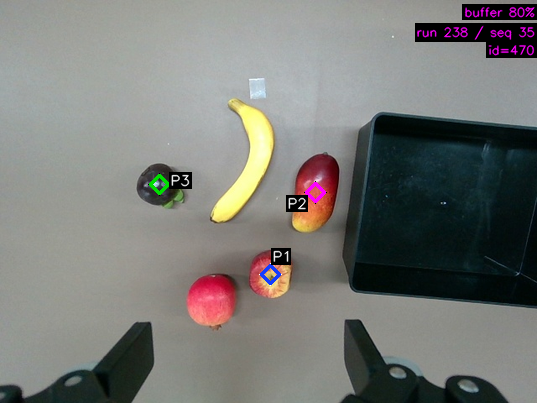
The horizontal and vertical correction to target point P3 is 15.1 cm left and 6.5 cm up.
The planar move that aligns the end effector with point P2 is 7.3 cm right and 5.3 cm up.
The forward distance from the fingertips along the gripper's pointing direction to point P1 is 31.4 cm.
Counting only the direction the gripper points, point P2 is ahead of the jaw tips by 30.6 cm.
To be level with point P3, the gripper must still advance 30.9 cm.
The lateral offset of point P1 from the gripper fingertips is 0.9 cm right.
